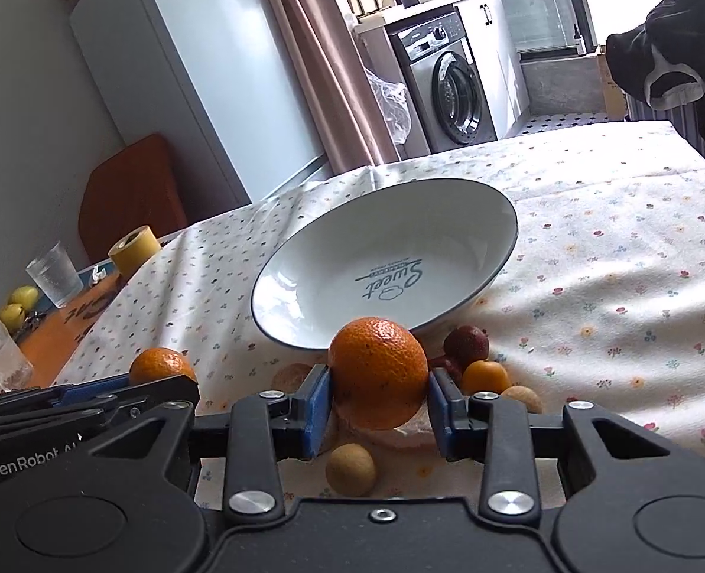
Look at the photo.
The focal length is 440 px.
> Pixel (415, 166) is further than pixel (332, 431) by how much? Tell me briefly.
The extra depth of pixel (415, 166) over pixel (332, 431) is 0.288 m.
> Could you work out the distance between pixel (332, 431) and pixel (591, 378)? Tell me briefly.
The straight-line distance between pixel (332, 431) and pixel (591, 378) is 0.144 m.
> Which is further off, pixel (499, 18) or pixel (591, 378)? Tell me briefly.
Of the pair pixel (499, 18) and pixel (591, 378), the one farther out is pixel (499, 18).
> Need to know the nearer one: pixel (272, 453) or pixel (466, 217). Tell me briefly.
From the camera's viewpoint, the closer of pixel (272, 453) and pixel (466, 217) is pixel (272, 453).
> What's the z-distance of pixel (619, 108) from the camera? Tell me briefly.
Pixel (619, 108) sits 1.892 m from the camera.
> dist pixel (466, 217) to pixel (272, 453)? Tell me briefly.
Going straight from pixel (466, 217) to pixel (272, 453) covers 0.299 m.
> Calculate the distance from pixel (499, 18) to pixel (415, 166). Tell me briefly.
In the real scene, pixel (499, 18) and pixel (415, 166) are separated by 2.271 m, point to point.
